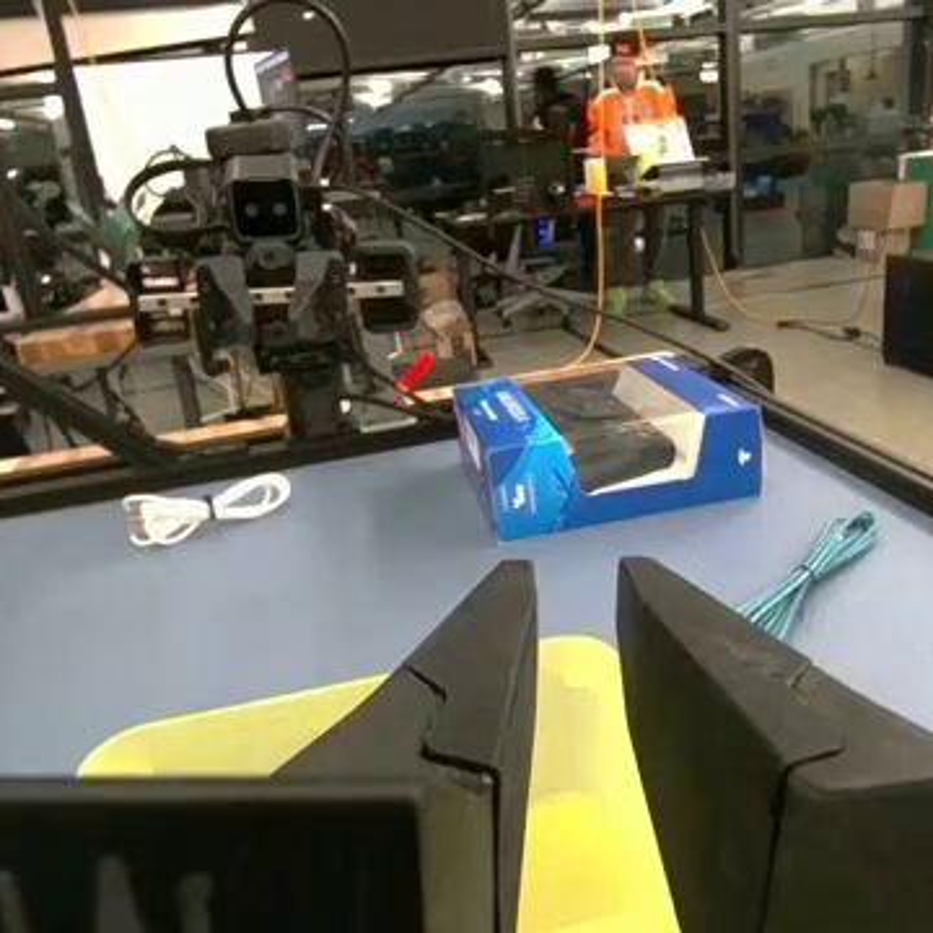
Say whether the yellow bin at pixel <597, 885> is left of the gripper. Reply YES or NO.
NO

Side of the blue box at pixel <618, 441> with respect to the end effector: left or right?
Right

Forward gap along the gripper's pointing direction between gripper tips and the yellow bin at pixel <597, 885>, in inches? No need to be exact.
5 in

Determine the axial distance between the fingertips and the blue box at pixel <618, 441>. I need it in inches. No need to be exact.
17 in

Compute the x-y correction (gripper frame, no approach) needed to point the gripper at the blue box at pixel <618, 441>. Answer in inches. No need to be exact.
2 in to the right, then 5 in down

